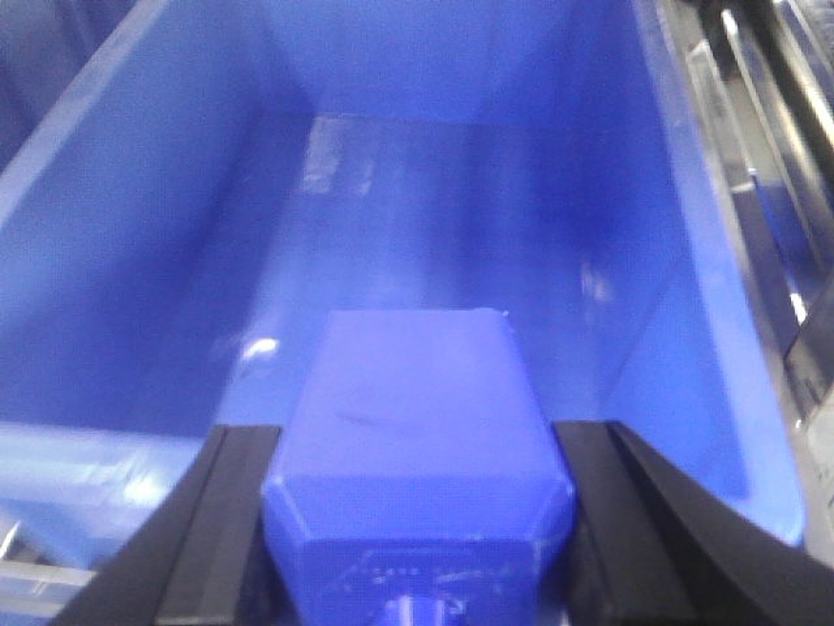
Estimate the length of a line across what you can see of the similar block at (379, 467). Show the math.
Actual span ≈ 4.0 cm
Edges: (271, 467), (566, 467)
Apparent span = 566 - 271 = 295 px
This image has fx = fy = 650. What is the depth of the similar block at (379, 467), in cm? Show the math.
Distance = focal length * actual span / apparent span = 650 * 4.0 / 295 = 8.8 cm
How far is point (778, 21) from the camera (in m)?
0.76
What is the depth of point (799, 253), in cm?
55.5
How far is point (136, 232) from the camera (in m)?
0.42
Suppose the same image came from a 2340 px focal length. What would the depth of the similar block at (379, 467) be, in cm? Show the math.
Distance = focal length * actual span / apparent span = 2340 * 4.0 / 295 = 31.7 cm
